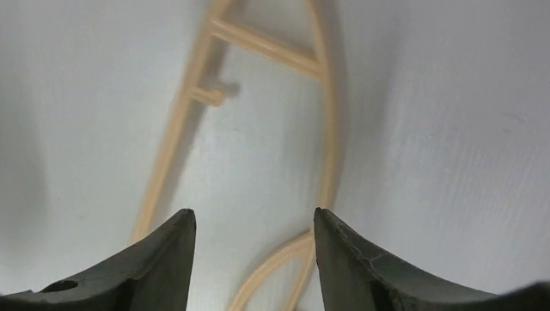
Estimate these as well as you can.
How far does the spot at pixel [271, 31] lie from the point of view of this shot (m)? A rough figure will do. 0.19
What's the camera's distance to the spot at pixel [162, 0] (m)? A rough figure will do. 0.20
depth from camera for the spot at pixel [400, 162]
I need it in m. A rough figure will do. 0.20
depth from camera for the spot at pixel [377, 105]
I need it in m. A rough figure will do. 0.20
